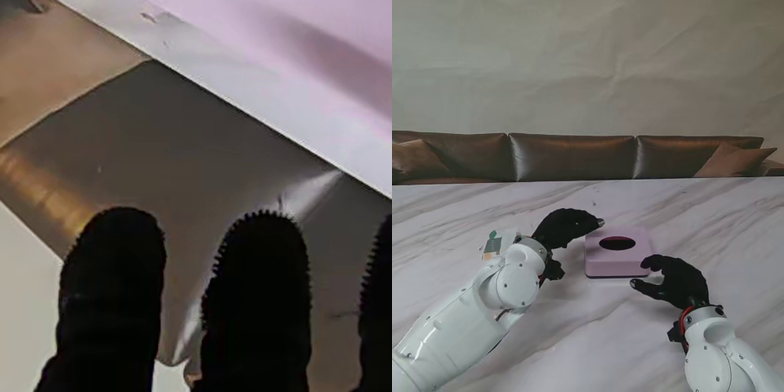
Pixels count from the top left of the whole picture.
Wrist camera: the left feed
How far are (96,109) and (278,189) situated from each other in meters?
0.181

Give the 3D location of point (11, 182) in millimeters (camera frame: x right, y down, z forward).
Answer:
(-151, -9, 598)

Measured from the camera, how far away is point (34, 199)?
0.582 metres

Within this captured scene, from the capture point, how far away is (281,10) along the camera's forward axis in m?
0.173

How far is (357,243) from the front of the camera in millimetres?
476

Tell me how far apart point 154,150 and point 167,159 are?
0.015 metres

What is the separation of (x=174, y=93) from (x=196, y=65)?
48 millimetres

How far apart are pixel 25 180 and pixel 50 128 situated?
0.166 ft

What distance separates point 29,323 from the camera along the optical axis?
52.4 cm

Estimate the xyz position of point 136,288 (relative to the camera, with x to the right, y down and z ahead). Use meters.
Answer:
(-0.010, 0.015, 0.118)

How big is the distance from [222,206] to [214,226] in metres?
0.017

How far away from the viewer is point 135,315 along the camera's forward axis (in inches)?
4.56

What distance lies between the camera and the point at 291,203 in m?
0.507

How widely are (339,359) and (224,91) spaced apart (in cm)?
21.9

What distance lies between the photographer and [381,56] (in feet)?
0.514

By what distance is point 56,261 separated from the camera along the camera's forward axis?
54.6cm

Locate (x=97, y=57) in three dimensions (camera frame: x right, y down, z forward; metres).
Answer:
(-0.084, -0.115, 0.642)

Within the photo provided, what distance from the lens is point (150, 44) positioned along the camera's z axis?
0.586m
